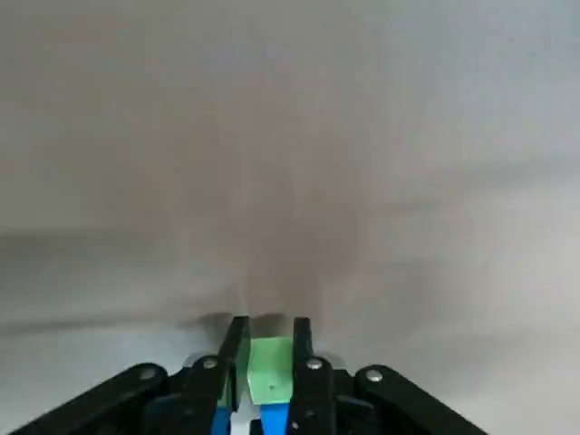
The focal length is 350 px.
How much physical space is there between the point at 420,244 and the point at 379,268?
2.2cm

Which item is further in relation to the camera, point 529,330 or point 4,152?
point 529,330

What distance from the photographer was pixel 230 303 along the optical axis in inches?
6.51

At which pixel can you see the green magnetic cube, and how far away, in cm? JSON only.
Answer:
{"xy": [269, 372], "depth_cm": 13.8}

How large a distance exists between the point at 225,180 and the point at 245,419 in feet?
0.417

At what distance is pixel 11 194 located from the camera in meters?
0.146

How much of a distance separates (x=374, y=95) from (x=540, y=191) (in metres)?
0.088

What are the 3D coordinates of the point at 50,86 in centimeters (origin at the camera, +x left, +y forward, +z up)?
(9.2, 13.3, 5.2)

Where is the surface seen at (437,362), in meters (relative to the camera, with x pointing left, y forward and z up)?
(-0.076, 0.181, -0.073)

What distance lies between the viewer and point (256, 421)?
0.167 m

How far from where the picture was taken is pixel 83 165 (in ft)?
0.469

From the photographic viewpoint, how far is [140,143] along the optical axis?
0.141 meters

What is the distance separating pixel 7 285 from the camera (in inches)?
6.26

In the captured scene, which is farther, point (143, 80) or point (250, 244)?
point (250, 244)

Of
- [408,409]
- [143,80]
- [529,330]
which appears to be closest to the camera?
[408,409]

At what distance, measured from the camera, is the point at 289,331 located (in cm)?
17.1

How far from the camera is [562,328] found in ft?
0.589

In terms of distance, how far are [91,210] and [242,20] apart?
99mm
